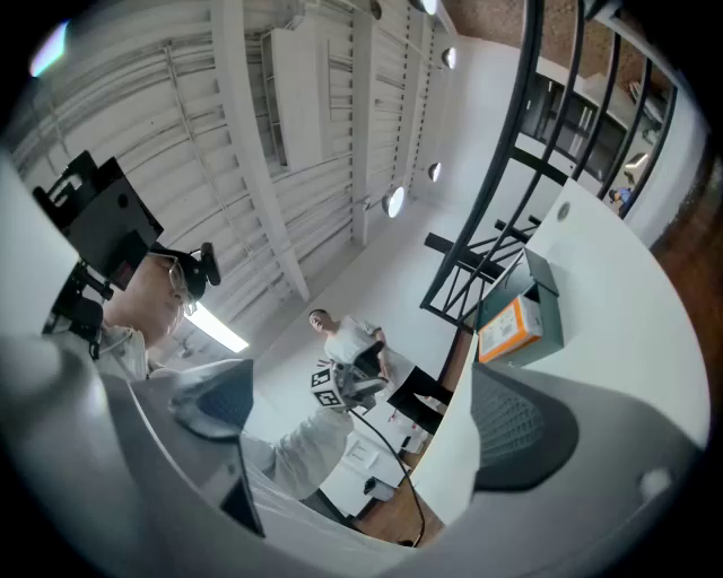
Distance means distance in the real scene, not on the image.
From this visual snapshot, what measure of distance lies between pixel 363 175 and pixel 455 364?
3.787 m

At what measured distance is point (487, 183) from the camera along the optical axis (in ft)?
2.127

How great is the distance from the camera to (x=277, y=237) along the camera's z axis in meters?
1.909

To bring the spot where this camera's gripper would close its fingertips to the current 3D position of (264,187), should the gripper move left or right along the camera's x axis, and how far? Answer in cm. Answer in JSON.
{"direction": "left", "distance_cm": 94.8}

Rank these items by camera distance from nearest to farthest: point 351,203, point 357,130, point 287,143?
point 287,143 < point 357,130 < point 351,203

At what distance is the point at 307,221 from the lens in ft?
8.618

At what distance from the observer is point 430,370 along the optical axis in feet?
8.690

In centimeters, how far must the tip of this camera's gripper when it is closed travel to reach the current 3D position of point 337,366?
30.5

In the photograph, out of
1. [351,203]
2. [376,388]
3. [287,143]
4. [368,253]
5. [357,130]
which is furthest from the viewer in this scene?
[368,253]

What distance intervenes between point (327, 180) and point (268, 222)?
136.0cm

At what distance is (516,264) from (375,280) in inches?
131.82

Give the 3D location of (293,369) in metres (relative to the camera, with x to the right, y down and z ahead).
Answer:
(-1.144, 1.451, 2.614)

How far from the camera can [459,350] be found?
279.6 centimetres

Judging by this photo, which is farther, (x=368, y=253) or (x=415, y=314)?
(x=368, y=253)

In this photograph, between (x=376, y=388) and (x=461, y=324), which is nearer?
(x=376, y=388)

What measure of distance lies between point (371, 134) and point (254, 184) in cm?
210.5

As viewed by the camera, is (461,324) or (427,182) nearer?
(461,324)

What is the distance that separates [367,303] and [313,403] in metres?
2.060

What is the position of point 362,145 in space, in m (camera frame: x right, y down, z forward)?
(0.029, -2.334, 2.372)

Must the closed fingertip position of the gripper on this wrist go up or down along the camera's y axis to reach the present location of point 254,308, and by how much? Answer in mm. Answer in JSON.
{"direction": "down", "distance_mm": 341}

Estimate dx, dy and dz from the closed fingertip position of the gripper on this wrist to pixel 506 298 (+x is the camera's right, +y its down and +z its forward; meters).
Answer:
(0.384, -0.017, 0.252)

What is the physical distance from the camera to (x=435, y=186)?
5270 mm

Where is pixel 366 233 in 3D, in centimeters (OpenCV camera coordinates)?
(14.9, -124.2, 398.2)

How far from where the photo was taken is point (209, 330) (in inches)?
52.81

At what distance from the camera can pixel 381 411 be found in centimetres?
230.1

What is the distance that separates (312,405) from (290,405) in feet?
1.171

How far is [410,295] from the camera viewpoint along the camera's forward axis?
3491 millimetres
